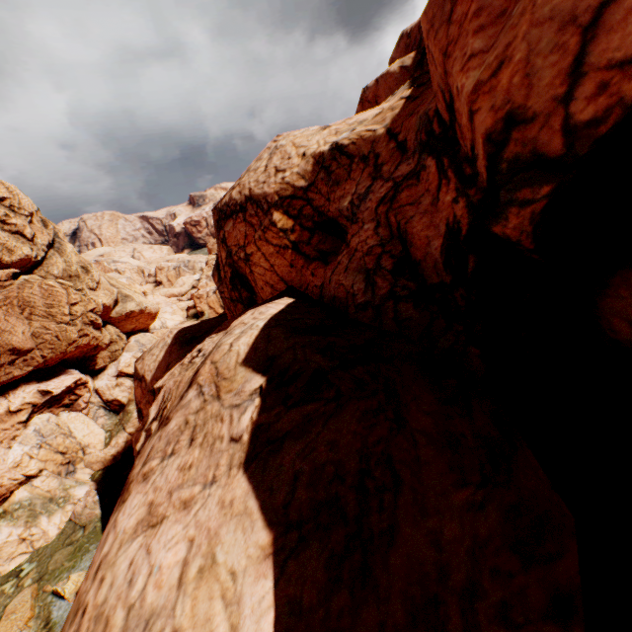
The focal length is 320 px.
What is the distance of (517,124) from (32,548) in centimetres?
4050

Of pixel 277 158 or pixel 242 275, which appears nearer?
pixel 277 158

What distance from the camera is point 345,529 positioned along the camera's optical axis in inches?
177

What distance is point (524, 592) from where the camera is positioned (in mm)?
3559

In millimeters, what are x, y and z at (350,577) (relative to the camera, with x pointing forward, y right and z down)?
(4090, 441, 3381)

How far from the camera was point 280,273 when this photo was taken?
1298 centimetres

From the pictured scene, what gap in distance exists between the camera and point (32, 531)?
26.4 m

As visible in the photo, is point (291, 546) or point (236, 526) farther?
point (236, 526)

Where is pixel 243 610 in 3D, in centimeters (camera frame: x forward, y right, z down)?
(425, -98, 397)

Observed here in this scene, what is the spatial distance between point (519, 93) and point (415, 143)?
390cm

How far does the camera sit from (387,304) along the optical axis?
8836mm

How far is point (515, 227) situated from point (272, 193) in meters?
8.97

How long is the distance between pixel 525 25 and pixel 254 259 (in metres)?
10.9

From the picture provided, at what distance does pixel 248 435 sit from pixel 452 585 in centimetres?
411

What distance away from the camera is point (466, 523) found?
4066 millimetres

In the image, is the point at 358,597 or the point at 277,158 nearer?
the point at 358,597

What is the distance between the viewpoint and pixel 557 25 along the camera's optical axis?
161 inches

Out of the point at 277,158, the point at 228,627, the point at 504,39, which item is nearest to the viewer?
the point at 228,627

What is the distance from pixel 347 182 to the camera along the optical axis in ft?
34.9

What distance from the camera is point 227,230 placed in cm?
1468

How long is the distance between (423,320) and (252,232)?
831 cm

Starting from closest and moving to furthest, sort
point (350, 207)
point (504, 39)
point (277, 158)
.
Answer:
point (504, 39)
point (350, 207)
point (277, 158)

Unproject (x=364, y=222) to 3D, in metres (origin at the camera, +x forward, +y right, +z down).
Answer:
(9.84, 1.52, -2.90)
